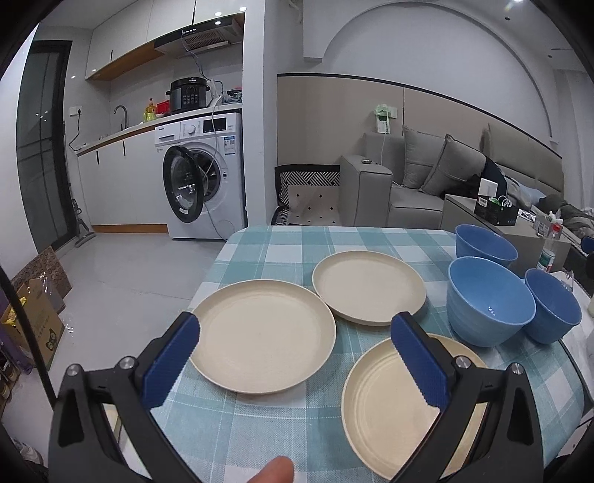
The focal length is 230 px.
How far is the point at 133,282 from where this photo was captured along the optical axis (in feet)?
3.577

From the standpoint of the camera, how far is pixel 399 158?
1545 mm

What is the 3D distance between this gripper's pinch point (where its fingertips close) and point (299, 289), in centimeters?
21.9

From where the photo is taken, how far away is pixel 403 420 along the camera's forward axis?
0.168 m

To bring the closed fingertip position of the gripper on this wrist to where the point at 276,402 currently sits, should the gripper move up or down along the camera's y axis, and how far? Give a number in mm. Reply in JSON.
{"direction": "down", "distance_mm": 135}

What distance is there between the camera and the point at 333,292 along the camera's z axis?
1.219 ft

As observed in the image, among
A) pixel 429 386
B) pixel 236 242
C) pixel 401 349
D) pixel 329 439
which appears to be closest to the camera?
pixel 429 386

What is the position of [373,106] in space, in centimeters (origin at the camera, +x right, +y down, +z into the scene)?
(62.8, -113.4, 150.8)

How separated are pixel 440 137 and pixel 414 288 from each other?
162.2cm

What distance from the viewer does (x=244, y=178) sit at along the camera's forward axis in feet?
4.537

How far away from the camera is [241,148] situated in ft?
4.195

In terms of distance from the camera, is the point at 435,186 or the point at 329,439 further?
the point at 435,186

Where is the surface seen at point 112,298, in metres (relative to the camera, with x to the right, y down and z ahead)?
(-1.025, 0.292, 0.948)

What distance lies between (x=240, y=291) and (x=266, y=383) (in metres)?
0.161

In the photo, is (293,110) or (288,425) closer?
(288,425)

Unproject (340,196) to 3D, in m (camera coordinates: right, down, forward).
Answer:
(0.362, -0.404, 1.775)

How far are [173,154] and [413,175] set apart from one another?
1613 mm

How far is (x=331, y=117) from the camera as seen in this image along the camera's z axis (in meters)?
1.594

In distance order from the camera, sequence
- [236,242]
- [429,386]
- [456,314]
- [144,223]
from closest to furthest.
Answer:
1. [429,386]
2. [456,314]
3. [236,242]
4. [144,223]

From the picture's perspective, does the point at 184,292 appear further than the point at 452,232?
Yes

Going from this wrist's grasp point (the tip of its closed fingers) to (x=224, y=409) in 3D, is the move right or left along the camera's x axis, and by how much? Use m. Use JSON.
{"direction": "left", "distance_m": 0.077}

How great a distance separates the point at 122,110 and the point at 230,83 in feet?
4.248

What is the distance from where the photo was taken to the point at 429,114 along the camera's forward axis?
146.3cm

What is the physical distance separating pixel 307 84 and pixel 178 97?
98.6cm

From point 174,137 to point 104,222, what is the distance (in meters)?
1.308

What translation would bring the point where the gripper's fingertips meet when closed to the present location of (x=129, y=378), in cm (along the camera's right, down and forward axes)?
(-5.5, 0.9, -7.9)

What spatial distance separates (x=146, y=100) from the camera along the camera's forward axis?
154.9 cm
